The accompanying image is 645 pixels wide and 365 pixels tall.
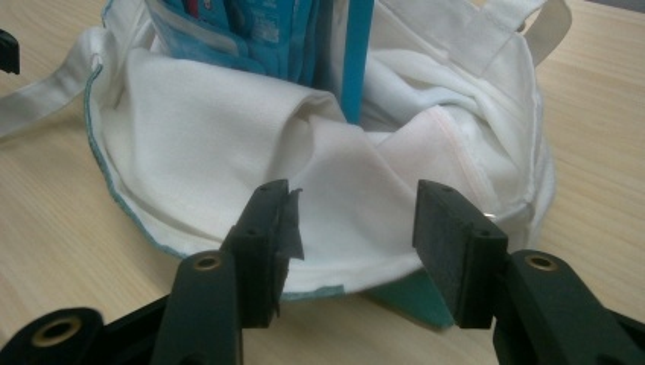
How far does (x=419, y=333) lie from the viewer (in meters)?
0.16

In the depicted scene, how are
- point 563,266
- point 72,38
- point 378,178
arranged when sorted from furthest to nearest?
1. point 72,38
2. point 378,178
3. point 563,266

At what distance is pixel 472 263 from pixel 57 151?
0.947ft

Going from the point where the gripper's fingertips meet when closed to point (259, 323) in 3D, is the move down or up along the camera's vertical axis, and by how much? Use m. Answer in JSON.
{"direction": "down", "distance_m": 0.024}

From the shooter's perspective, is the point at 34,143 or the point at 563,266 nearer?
the point at 563,266

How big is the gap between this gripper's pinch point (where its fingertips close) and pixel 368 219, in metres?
0.04

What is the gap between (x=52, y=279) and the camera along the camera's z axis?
185 millimetres

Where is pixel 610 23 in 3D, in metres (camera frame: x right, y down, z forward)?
(0.263, -0.145, 0.300)

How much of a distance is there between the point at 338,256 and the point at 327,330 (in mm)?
40

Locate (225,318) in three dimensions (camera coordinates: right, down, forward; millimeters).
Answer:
(-15, 21, 52)

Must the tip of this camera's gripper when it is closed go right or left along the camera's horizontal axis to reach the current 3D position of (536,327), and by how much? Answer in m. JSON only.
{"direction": "right", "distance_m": 0.027}

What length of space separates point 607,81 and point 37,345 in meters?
0.35

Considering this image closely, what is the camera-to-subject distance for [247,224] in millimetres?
75

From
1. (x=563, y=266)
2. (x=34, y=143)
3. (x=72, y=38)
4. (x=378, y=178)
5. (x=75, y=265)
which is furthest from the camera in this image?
(x=72, y=38)

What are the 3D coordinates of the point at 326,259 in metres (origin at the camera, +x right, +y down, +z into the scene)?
(0.002, 0.035, 0.152)

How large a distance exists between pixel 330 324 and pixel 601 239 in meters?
0.16

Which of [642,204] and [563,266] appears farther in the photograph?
[642,204]

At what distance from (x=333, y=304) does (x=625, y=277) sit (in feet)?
0.50

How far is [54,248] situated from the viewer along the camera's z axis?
0.20m

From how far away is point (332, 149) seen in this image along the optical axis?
145 mm

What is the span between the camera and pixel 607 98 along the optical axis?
245 millimetres

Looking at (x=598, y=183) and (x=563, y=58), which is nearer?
(x=598, y=183)

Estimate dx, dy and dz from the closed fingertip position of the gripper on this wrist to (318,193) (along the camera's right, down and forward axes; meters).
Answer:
(-0.010, -0.001, 0.038)

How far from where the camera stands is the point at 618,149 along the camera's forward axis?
0.711 feet

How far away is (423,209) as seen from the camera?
0.10m

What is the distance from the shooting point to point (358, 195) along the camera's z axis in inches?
5.91

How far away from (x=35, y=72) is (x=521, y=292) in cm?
40.4
